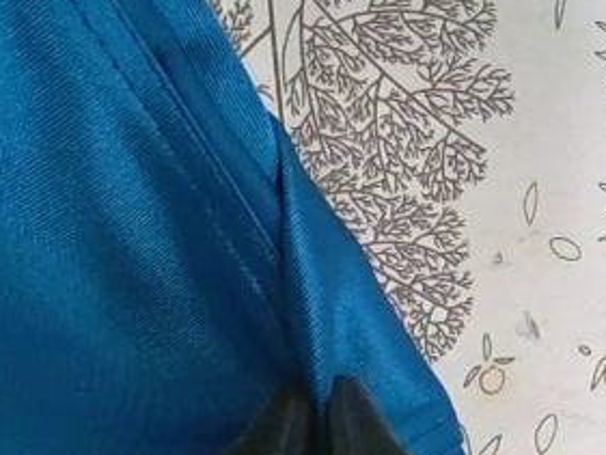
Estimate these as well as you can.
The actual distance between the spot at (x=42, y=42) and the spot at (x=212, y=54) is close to 2.7 cm.
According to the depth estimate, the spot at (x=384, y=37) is 15.1 cm from the camera.
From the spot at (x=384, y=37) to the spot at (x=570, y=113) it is 4.0 cm.
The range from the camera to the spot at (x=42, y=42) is 13.2 cm.
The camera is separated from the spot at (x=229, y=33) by 14.5 cm.
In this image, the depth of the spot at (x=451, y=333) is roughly 16.2 cm.
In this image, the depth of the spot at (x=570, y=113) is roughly 16.1 cm.
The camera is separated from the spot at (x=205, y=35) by 14.1 cm.
